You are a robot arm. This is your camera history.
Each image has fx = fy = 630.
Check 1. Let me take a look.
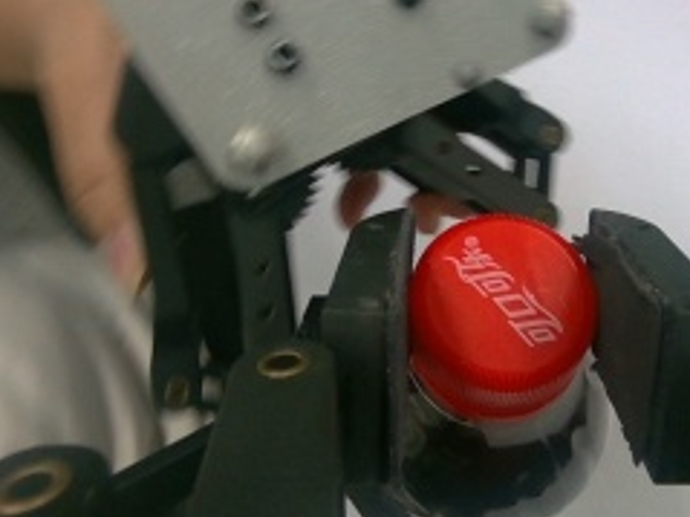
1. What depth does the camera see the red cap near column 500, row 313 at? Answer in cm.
8.8
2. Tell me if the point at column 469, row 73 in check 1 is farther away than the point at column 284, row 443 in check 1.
Yes
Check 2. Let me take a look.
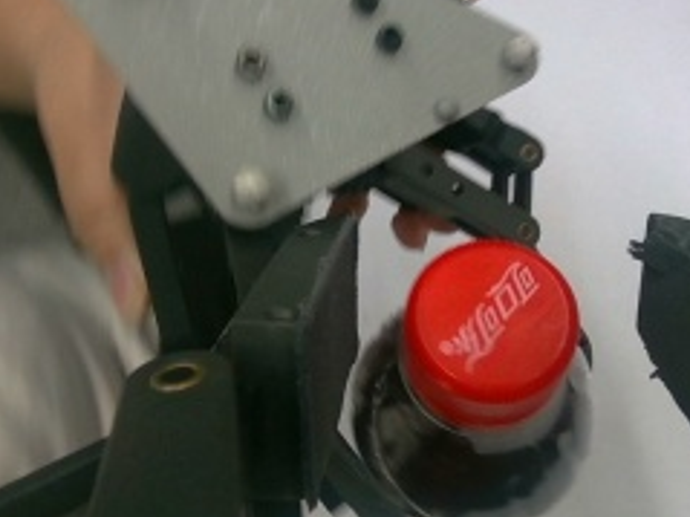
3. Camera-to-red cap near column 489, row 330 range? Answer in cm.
10.8
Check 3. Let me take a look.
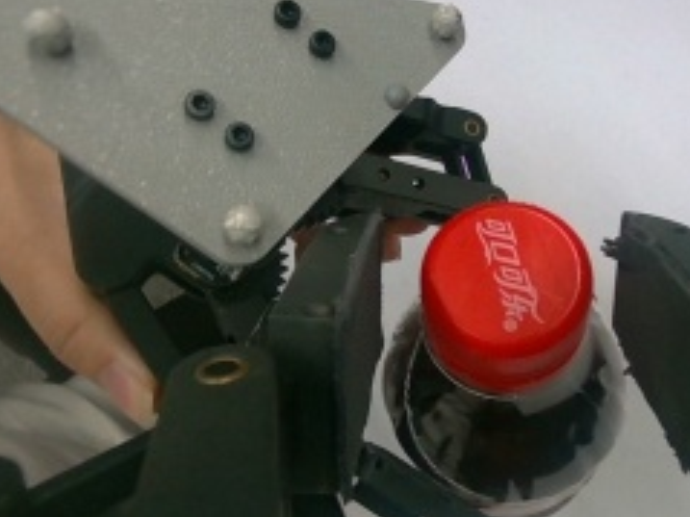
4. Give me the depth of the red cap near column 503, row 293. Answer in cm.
10.8
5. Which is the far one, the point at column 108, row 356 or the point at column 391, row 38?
point at column 108, row 356
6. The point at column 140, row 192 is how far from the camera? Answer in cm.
9.5
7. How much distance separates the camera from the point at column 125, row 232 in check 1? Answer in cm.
15.3
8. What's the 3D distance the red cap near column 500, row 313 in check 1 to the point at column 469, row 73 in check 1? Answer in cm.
3.7
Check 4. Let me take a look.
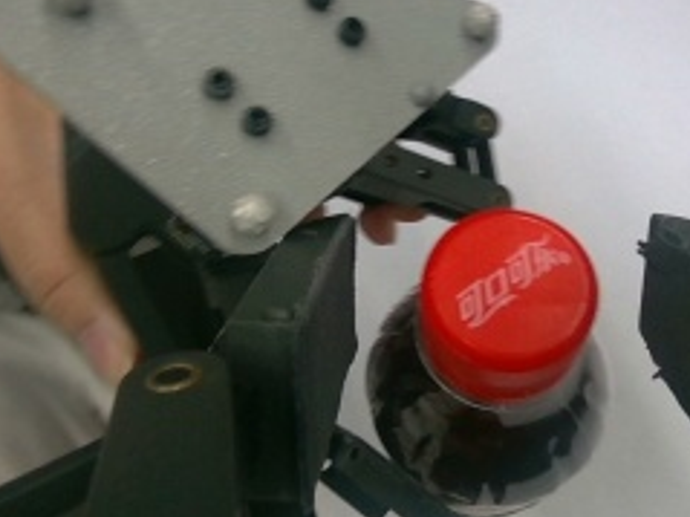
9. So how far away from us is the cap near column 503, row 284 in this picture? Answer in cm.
8.7
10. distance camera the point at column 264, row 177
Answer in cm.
7.7
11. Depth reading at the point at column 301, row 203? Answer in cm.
7.8
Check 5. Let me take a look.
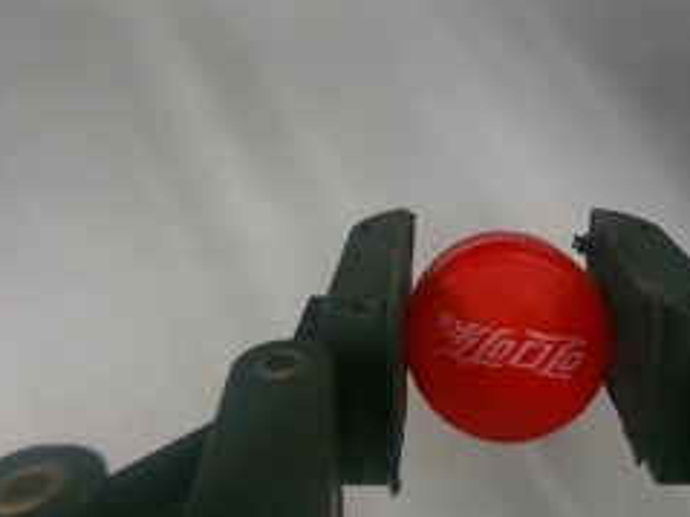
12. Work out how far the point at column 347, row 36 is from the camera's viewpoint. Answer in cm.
17.4
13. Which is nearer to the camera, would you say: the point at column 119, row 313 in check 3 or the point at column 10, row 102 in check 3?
point at column 10, row 102 in check 3
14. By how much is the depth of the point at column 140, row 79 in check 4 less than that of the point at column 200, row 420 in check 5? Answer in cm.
8.4
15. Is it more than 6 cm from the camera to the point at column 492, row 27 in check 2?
Yes
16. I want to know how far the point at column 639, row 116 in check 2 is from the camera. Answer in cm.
34.9
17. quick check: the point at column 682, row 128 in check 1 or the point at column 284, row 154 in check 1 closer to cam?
point at column 284, row 154 in check 1
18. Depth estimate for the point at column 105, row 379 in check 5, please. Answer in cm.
16.8
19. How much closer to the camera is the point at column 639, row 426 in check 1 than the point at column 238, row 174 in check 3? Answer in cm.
2.2
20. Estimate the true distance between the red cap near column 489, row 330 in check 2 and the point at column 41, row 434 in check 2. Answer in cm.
24.9
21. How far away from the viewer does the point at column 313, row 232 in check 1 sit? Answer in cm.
33.5
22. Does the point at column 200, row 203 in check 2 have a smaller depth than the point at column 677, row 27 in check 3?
Yes
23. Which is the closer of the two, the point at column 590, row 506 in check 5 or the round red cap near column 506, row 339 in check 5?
round red cap near column 506, row 339 in check 5
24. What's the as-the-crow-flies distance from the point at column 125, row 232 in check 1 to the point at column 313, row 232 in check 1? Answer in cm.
18.6
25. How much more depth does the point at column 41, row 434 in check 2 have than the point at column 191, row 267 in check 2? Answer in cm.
14.5
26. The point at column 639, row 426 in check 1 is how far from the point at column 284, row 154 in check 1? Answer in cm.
6.0
